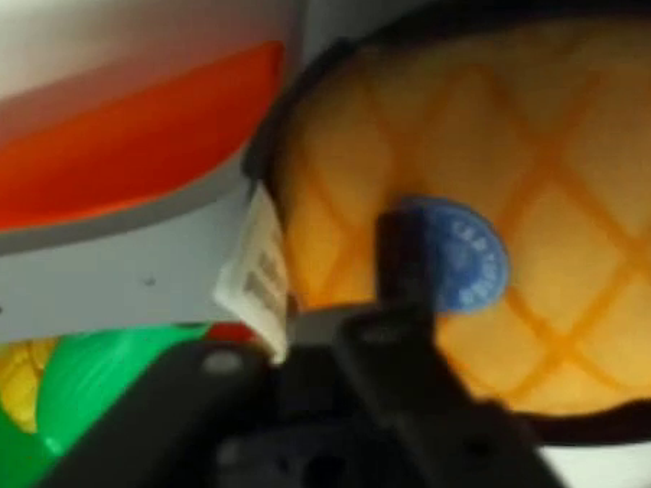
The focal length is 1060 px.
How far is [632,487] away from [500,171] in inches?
9.85

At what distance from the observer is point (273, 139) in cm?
17.0

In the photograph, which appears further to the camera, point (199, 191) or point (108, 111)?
point (108, 111)

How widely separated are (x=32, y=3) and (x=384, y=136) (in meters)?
0.120

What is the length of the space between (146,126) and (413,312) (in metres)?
0.119

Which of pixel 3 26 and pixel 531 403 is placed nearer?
pixel 531 403

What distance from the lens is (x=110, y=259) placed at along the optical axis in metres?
0.195

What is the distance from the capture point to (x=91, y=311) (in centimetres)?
20.5

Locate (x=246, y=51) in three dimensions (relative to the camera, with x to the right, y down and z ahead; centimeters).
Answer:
(-1.9, -4.6, 24.7)

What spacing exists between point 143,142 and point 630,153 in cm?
11.8

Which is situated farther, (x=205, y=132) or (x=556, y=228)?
(x=205, y=132)

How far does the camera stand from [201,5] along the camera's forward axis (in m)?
0.239

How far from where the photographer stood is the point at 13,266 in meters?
0.199

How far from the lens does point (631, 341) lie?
0.156 metres

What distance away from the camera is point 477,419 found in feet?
0.337

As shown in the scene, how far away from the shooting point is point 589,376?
6.26 inches

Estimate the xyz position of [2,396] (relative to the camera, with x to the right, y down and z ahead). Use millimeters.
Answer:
(-87, 41, 294)

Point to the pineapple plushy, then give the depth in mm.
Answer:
(572,159), 150 mm
